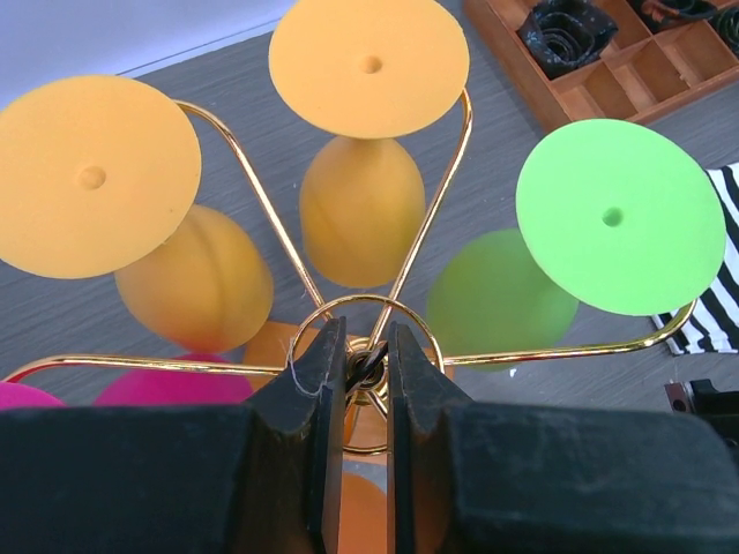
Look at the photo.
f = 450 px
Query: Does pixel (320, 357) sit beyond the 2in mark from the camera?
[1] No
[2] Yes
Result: 2
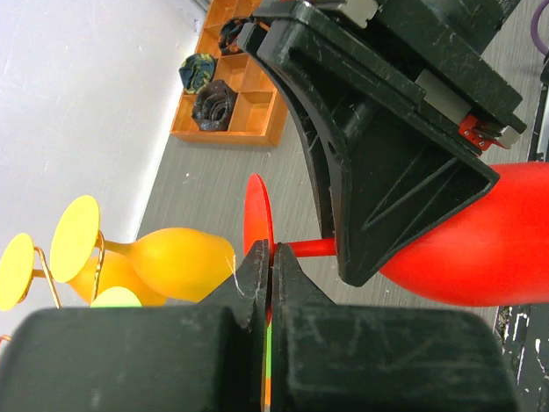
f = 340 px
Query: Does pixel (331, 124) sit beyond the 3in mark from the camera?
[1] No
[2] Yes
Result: 2
